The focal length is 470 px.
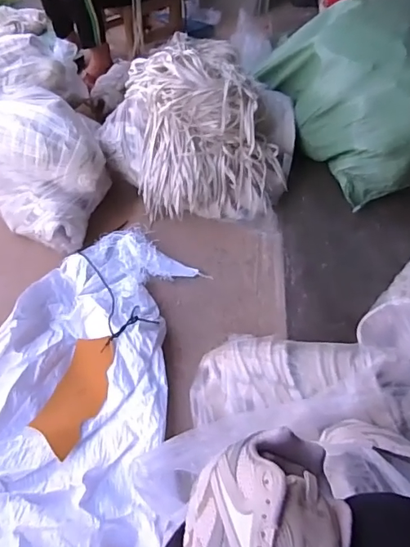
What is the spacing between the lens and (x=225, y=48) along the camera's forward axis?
188.3 centimetres

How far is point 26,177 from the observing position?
1.206 metres

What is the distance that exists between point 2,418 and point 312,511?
0.697 m

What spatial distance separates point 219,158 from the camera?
1.248m

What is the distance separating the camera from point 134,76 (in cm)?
135.7

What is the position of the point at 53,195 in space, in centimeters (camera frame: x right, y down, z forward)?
(-40.9, -21.3, 121.6)

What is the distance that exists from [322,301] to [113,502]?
615 millimetres

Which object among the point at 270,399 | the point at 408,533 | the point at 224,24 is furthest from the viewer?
the point at 224,24

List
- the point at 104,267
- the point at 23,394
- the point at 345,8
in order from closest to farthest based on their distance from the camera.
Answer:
the point at 23,394
the point at 104,267
the point at 345,8

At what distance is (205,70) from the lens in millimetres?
1260

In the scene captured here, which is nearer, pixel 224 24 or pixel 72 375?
pixel 72 375

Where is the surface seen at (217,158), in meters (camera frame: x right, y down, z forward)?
(0.028, -0.311, 1.245)

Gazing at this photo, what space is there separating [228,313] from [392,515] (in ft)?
2.323

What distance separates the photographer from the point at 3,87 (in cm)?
142.1

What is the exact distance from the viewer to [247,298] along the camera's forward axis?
1171 mm

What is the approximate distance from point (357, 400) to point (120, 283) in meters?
0.564

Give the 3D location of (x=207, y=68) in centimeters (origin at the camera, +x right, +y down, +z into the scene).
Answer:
(0.4, -57.4, 127.7)

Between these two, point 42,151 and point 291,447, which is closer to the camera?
point 291,447

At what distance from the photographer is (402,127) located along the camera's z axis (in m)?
1.227

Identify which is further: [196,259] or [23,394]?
[196,259]

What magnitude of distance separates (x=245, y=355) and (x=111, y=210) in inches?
28.03

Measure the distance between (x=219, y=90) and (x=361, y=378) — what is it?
0.769 m

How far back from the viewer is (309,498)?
42.8 cm
